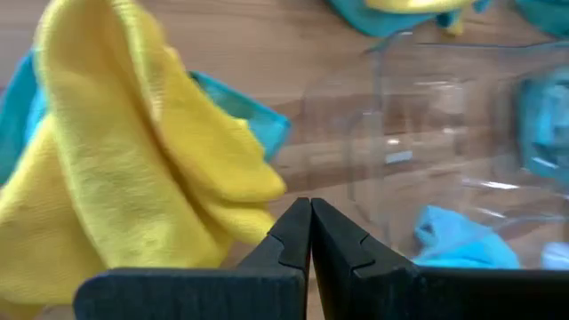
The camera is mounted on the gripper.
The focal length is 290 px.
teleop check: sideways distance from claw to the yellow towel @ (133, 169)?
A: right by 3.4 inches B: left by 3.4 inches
B

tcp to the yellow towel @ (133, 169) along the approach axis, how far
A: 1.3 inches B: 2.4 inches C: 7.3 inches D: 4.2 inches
A

